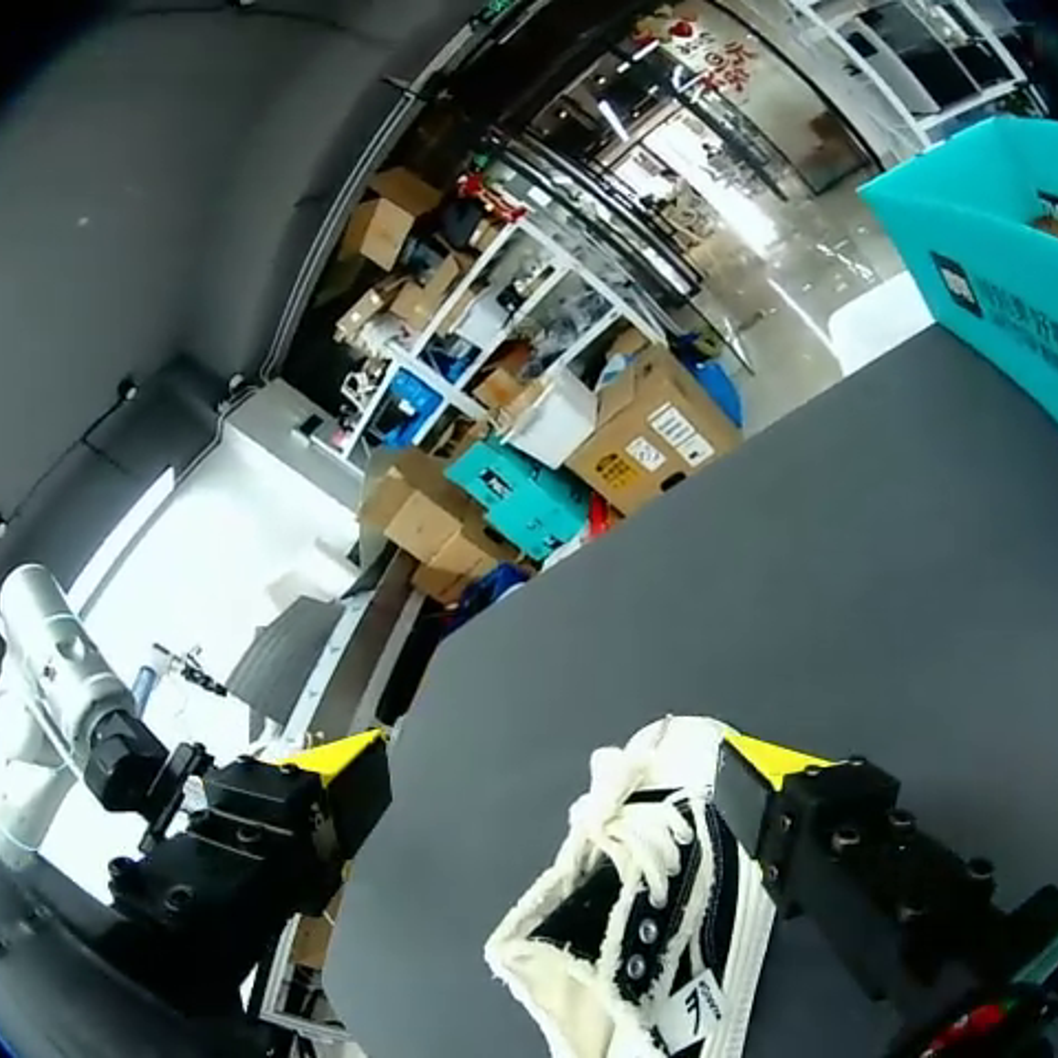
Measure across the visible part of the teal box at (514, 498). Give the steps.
True span: about 31.7 cm
Edge pixels: (490, 523), (546, 467)
Apparent span = sqrt((546 - 490)^2 + (523 - 467)^2) = 79 px
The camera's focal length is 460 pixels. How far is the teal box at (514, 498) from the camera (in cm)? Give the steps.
Depth = focal length * true span / apparent span = 460 * 31.7 / 79 = 184.6 cm
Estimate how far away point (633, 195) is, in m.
3.77
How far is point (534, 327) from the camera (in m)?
2.39
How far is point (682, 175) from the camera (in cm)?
357.5
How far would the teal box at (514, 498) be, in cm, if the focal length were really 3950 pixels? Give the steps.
Depth = focal length * true span / apparent span = 3950 * 31.7 / 79 = 1585.0 cm
